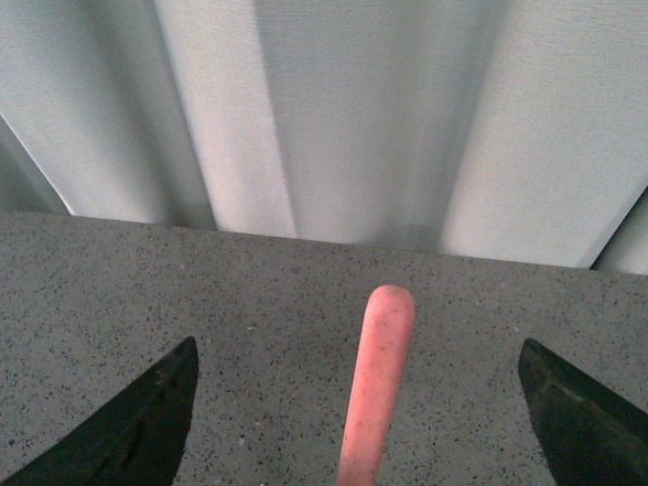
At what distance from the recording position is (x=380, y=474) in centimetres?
24.2

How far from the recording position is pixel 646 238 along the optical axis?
320 millimetres

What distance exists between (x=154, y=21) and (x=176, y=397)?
0.26 meters

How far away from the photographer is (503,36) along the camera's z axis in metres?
0.22

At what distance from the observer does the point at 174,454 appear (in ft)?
0.28

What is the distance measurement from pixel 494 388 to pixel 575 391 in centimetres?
21.3

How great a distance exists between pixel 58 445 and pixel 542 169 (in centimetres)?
28.0

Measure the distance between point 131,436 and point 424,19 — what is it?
247mm

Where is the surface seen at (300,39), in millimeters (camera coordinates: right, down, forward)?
(-12, -102, 221)

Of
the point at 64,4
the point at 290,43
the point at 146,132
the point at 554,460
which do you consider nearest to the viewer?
the point at 554,460

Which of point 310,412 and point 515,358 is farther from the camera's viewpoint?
point 515,358

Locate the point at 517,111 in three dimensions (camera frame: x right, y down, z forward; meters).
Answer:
(0.107, -0.073, 0.245)

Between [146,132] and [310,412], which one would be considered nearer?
[310,412]

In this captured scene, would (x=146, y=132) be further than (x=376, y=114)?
Yes

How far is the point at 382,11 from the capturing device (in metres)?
0.22

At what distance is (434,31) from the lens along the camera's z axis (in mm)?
250

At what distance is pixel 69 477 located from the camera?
60 mm

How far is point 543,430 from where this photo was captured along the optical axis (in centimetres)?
9.0

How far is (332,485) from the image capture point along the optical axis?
239 mm

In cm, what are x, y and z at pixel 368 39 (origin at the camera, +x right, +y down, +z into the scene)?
(2.3, -10.7, 23.2)

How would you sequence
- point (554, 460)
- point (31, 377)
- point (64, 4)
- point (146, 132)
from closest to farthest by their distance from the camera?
point (554, 460), point (64, 4), point (31, 377), point (146, 132)

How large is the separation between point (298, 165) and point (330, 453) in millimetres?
178

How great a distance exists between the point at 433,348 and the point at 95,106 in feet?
0.91
